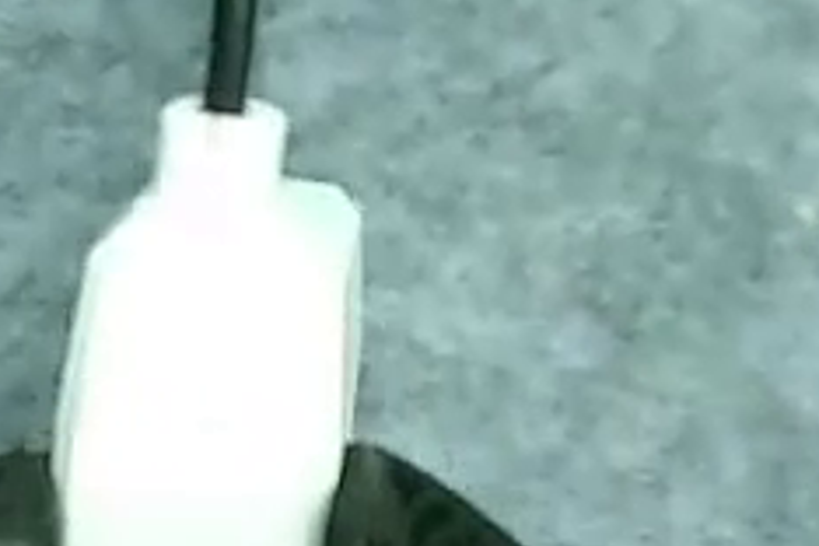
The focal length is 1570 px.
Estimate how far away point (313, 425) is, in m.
0.119
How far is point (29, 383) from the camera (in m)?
0.142
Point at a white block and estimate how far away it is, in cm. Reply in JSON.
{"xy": [194, 386], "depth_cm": 12.0}
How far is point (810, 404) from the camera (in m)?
0.142
